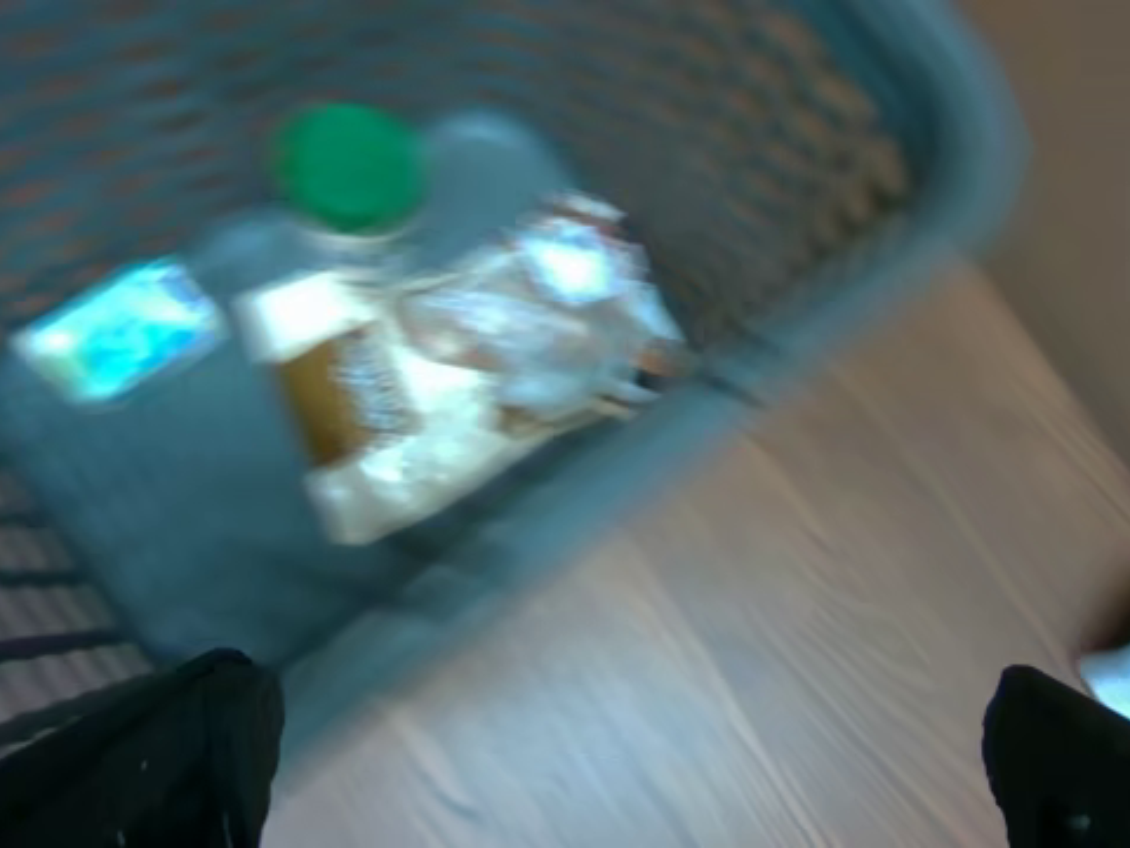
[INFO] est. length of the green packet at [144, 321] (centimeters): 9.2
[INFO] point-to-point distance the green cap at [349, 149]–the basket at [794, 130] (centimeters): 22.1
[INFO] the green packet at [144, 321] est. width (centimeters): 5.5
[INFO] gripper opening for the green cap at [349, 149] (centimeters): 7.0
